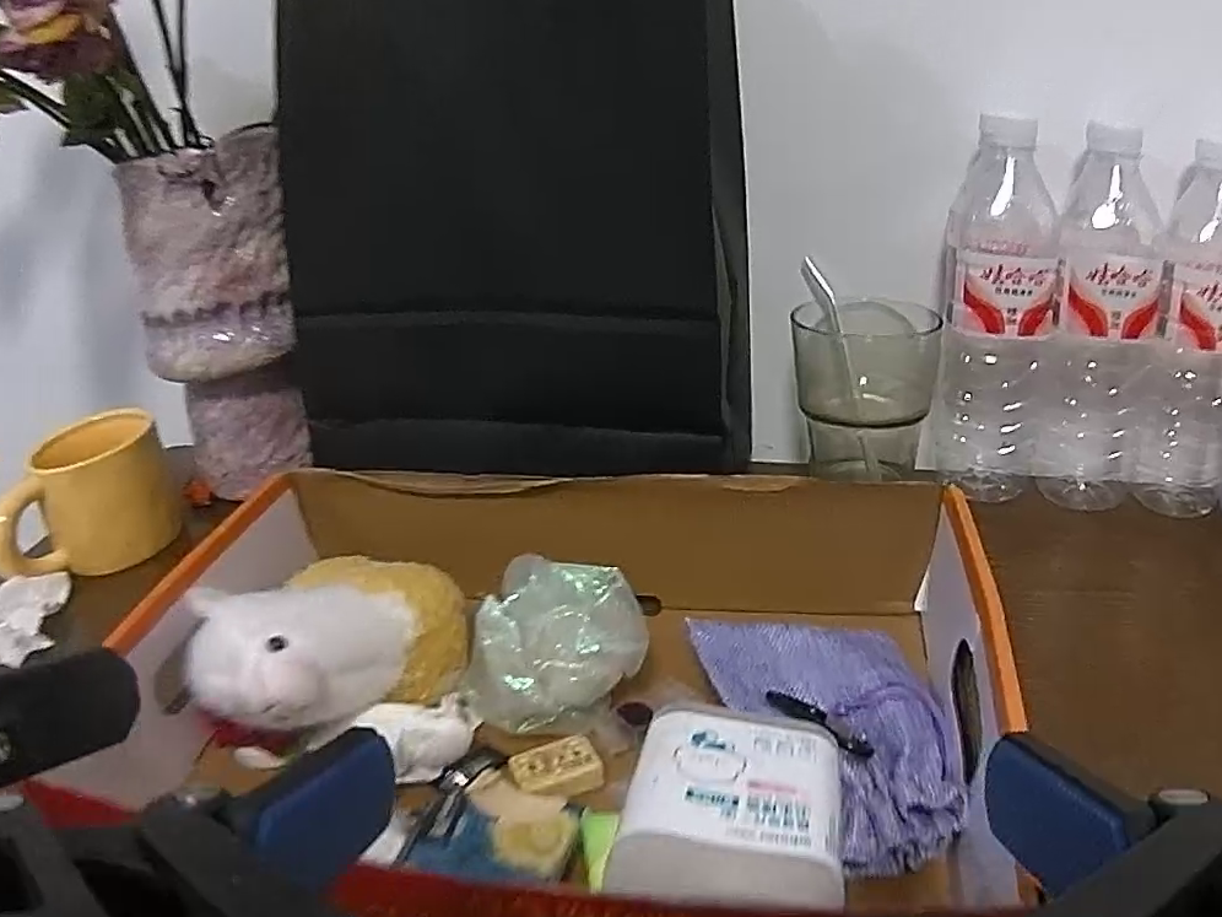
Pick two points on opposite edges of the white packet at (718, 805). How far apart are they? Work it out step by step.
True span ≈ 6.2 cm
Edge pixels: (626, 798), (841, 815)
Span in the image = √((841 - 626)² + (815 - 798)²) = 216 px
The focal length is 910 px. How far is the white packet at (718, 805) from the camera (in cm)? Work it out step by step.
Depth = focal length · true span / span in the image = 910 · 6.2 / 216 = 26.1 cm
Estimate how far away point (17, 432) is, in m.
0.741
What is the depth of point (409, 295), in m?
0.470
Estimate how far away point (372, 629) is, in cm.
32.0
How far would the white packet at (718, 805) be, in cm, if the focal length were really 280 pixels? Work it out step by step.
Depth = focal length · true span / span in the image = 280 · 6.2 / 216 = 8.0 cm
